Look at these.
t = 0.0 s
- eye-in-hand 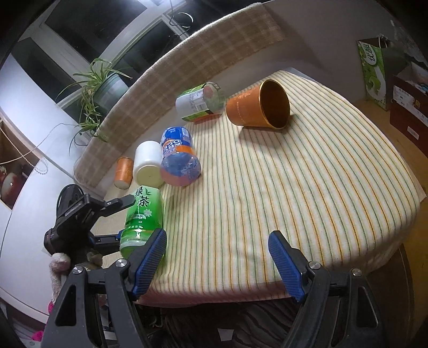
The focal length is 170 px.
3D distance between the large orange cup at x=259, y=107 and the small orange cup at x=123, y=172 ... 43.3 centimeters
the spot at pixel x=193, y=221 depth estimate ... 22.7 centimeters
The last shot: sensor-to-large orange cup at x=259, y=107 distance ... 18.5 centimeters
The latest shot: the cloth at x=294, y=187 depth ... 16.3 centimeters
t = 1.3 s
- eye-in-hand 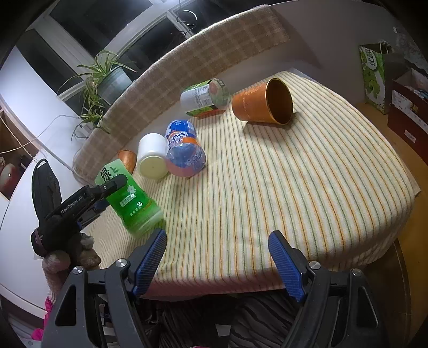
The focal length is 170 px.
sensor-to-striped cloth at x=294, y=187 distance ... 16.9 centimeters
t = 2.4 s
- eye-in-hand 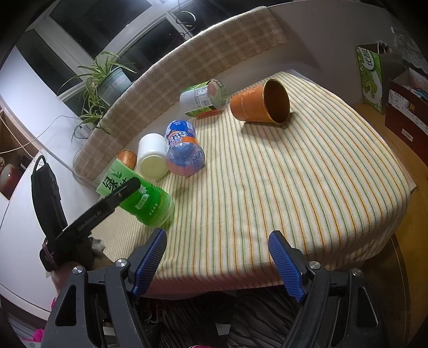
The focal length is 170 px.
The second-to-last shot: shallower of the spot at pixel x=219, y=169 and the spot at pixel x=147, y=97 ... The spot at pixel x=219, y=169
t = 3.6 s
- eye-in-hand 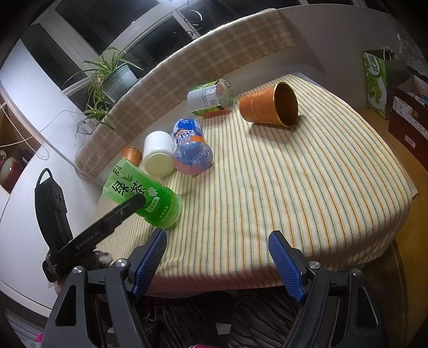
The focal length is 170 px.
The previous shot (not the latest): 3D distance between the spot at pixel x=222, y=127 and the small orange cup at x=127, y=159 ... 32.8 centimeters
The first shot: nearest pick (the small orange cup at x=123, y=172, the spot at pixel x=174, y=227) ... The spot at pixel x=174, y=227
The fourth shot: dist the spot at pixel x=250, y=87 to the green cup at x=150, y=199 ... 40.8 centimeters
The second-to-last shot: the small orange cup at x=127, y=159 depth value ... 46.5 centimeters
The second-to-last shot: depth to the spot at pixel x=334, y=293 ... 5.4 centimeters
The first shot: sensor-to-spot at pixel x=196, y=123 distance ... 40.2 centimeters
